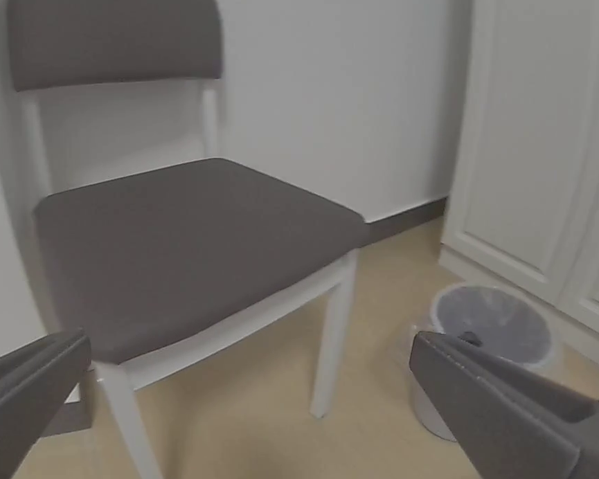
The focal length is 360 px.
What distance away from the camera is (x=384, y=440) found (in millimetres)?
662

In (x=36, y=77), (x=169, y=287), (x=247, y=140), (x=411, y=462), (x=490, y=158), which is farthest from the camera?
(x=490, y=158)

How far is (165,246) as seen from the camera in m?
0.393

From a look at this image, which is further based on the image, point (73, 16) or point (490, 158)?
point (490, 158)

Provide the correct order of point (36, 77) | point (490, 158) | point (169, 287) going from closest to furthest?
point (169, 287)
point (36, 77)
point (490, 158)

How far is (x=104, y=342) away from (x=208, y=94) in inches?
20.67

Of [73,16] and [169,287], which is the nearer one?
[169,287]

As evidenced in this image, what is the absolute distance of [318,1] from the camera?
2.474 ft

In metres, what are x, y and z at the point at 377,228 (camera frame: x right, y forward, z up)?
(0.273, 1.260, 0.034)

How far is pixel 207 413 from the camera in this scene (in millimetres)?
682

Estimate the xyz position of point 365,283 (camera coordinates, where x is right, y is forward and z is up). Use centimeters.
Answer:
(19.9, 109.3, -13.3)

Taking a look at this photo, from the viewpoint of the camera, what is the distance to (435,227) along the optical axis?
4.616 feet

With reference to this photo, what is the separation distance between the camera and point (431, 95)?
1.135 metres

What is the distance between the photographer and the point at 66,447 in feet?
1.809

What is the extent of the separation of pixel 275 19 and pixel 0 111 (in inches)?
24.12

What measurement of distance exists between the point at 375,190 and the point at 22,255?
100.4 cm

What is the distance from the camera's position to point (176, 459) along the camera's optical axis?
0.588 metres

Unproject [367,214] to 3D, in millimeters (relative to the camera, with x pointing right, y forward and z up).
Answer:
(226, 1197, 81)

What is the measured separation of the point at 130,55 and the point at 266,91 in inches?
14.54

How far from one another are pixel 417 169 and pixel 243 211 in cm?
94.0

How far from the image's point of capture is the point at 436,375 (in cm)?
8.0

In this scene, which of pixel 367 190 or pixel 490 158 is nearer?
pixel 490 158

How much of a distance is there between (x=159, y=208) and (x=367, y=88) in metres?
0.734
